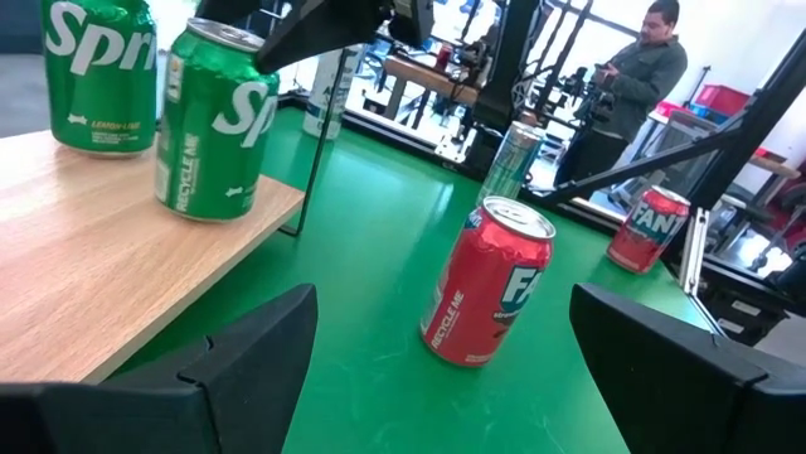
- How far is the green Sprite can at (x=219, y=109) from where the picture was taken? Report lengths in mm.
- I'd estimate 255 mm.
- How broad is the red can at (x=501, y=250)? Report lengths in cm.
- Roughly 6.2 cm.
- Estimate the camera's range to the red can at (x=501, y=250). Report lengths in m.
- Maybe 0.278 m.
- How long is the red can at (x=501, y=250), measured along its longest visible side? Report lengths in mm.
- I'd guess 135 mm.
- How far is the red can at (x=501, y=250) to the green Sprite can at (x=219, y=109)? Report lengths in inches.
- That's roughly 8.0 in.
